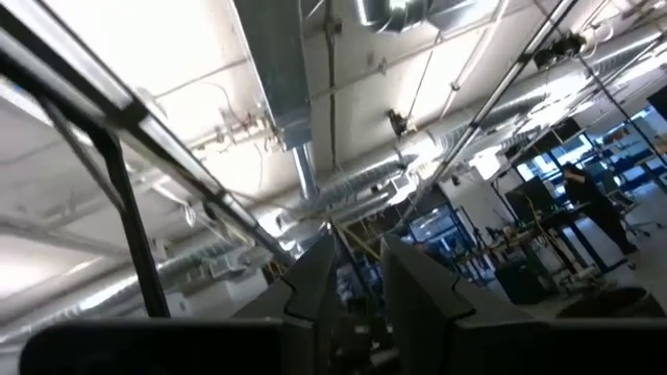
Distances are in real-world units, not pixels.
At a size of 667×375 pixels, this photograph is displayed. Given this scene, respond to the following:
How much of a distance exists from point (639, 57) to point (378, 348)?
19.543 ft

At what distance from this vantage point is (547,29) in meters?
3.058

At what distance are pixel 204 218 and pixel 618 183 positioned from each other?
5.699 metres

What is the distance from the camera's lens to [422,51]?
3.472m

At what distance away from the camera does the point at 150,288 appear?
31.95 inches

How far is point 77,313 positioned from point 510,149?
670.7cm

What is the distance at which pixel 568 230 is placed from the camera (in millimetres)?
4403

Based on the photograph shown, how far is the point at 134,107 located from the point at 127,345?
1738mm

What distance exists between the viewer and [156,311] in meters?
0.789

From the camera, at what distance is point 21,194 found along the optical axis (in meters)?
2.777

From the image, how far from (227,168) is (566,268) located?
4368 millimetres

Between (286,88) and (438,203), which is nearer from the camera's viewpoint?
(286,88)

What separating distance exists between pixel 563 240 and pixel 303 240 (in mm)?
3639

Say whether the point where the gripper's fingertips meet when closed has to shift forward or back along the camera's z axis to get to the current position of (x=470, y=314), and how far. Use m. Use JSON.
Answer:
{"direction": "back", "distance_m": 0.049}

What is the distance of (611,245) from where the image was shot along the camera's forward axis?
13.517 feet

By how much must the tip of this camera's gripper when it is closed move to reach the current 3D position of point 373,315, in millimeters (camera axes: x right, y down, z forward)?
(74, 232, 568)

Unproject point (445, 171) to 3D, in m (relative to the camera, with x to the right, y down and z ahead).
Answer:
(1.847, -0.305, 5.477)

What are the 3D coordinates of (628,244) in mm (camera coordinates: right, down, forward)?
(3573, 650, 4020)

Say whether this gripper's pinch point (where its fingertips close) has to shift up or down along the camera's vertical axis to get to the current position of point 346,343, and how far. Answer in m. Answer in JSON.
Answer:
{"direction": "down", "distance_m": 0.275}

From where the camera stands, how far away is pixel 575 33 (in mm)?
3828

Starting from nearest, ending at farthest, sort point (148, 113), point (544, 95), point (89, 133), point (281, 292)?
point (281, 292) → point (89, 133) → point (148, 113) → point (544, 95)

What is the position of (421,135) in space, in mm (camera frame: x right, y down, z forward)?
(1299, -783, 4880)

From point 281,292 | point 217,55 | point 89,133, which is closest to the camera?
point 281,292

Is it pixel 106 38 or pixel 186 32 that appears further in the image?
pixel 186 32

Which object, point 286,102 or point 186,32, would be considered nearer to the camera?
point 186,32

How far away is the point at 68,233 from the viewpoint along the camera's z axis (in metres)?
3.402

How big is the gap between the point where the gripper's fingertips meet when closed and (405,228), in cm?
561.5
